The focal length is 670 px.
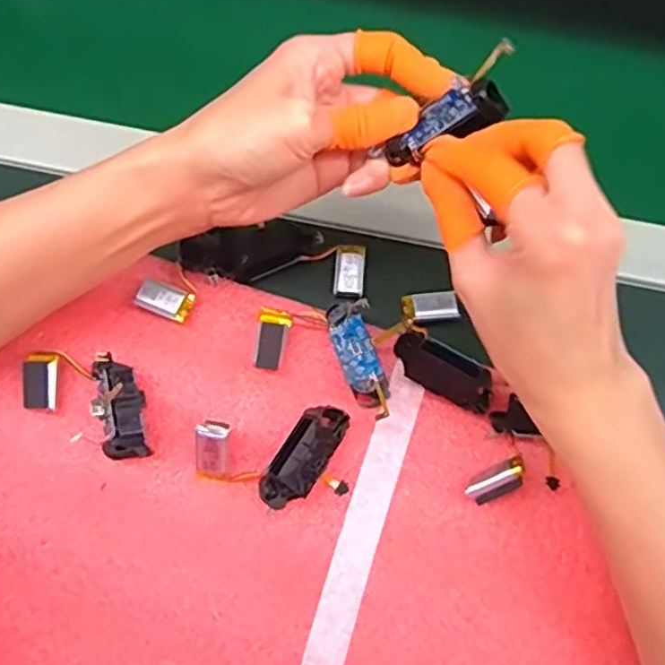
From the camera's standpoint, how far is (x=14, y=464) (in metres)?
0.347

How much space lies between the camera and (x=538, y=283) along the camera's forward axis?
0.815ft

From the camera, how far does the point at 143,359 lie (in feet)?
1.193

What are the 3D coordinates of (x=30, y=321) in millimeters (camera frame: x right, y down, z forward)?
(-146, -6, 325)

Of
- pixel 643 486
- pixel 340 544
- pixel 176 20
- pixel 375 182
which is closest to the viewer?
pixel 643 486

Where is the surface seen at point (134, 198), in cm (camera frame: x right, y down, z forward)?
(-8.7, -5.9, 29.2)

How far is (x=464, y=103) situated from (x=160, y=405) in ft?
0.705

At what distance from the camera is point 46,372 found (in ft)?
1.132

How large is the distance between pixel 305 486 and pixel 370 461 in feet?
0.135

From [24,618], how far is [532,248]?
289 millimetres

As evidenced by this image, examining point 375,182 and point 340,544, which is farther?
point 340,544

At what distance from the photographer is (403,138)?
29.2 centimetres

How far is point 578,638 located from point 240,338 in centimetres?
22.6

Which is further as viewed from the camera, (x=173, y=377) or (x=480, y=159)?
(x=173, y=377)

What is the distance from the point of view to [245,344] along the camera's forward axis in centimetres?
36.6

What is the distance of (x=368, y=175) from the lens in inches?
11.66

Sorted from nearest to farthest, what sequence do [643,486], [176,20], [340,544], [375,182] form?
1. [643,486]
2. [375,182]
3. [340,544]
4. [176,20]

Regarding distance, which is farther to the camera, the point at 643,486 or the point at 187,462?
the point at 187,462

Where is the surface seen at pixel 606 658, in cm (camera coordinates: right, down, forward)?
(13.1, 15.5, 32.4)

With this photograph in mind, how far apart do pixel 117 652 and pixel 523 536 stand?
0.205 meters

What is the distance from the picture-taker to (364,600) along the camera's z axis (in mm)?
329

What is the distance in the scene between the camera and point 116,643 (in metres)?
0.323

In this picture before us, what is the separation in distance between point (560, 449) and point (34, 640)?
0.850 ft
